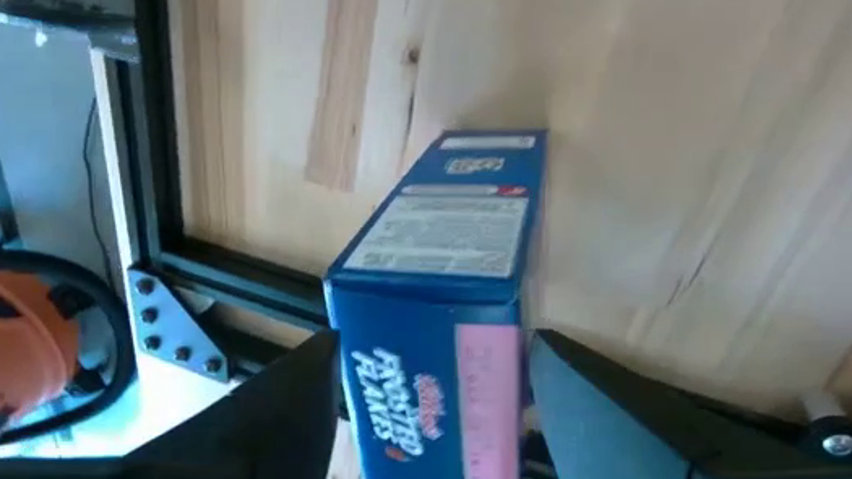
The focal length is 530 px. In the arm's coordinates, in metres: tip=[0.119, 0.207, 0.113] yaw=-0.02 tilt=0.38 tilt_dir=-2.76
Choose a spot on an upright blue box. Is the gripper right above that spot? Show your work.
Upright blue box: pixel (440, 319)
Spot straight below the gripper: (450, 345)
Error right in the image: about -0.003 m
Error up in the image: about 0.006 m
Image right, in the arm's axes = (cos(yaw), sin(yaw)) = (cos(-0.02), sin(-0.02)) = (1.000, -0.020)
Image up, in the arm's axes = (-sin(yaw), cos(yaw)) = (0.020, 1.000)
Move = error right * image right + error up * image up = -0.003 * (1.000, -0.020) + 0.006 * (0.020, 1.000) = (-0.003, 0.006) m
Target = tip + move = (0.119, 0.207) + (-0.003, 0.006) = (0.116, 0.213) m
Length of the move = sqrt((-0.003)^2 + 0.006^2) = 0.007 m
Lined up (within 0.02 m)? 0.007 < 0.02, so yes
